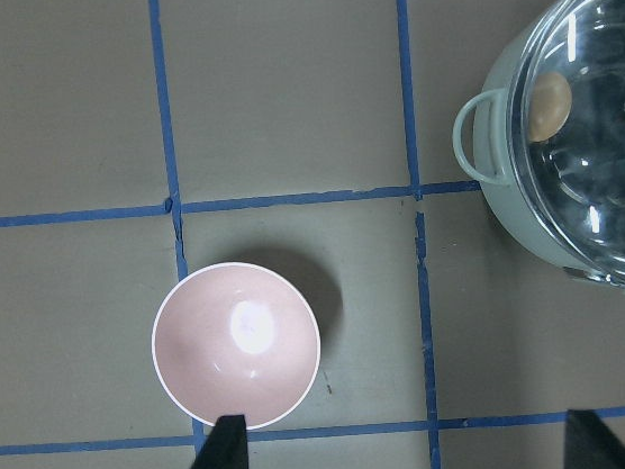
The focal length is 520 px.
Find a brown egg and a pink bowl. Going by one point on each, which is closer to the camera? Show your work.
Brown egg: at (552, 97), depth ≈ 43.1 cm
Pink bowl: at (235, 339), depth ≈ 51.8 cm
Compare the depths: 43.1 < 51.8
Answer: brown egg
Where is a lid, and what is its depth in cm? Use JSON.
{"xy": [617, 174], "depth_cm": 46.3}
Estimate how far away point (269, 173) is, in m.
0.515
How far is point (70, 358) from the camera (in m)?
0.534
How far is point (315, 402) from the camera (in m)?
0.531
